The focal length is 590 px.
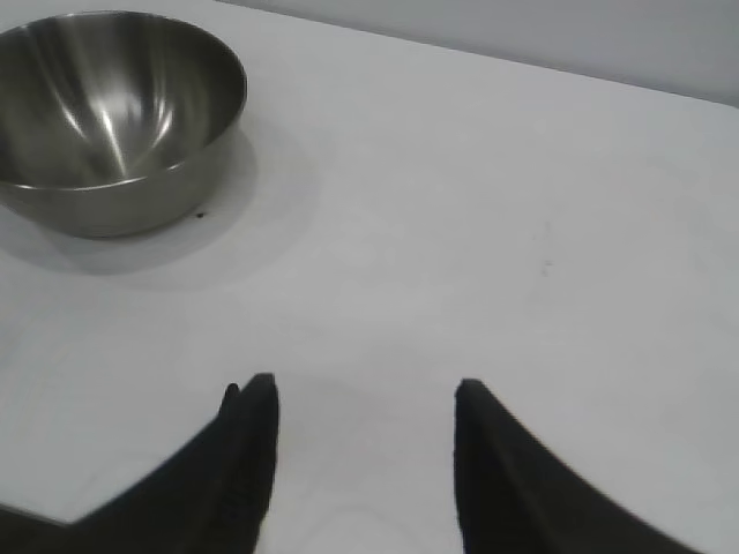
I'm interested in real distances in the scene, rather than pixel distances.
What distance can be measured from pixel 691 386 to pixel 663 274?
3.27 inches

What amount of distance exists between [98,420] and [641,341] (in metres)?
0.307

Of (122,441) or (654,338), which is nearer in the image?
(122,441)

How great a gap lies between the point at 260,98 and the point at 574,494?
45.6cm

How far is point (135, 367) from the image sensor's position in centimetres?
32.3

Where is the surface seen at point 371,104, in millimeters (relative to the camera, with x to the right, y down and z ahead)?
(-2, -133, 493)

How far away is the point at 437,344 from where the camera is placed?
346 millimetres

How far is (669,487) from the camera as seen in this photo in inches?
11.88

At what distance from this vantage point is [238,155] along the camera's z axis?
440 mm

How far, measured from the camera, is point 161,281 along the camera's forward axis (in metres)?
0.361

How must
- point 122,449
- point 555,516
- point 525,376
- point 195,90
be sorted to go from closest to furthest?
point 555,516
point 122,449
point 525,376
point 195,90

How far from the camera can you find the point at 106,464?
0.289 meters

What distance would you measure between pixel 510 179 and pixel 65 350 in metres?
0.316

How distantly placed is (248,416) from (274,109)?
412 mm

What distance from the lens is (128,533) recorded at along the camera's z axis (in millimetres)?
67

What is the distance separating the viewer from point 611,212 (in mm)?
428

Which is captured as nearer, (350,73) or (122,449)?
(122,449)

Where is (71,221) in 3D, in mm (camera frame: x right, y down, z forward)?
(-170, -25, 337)

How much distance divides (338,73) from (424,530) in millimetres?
381

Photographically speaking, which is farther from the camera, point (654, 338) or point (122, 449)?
point (654, 338)

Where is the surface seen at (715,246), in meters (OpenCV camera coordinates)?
(0.237, -0.012, 0.414)

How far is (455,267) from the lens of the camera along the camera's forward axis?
1.262 feet

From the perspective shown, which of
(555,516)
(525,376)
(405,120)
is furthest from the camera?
(405,120)
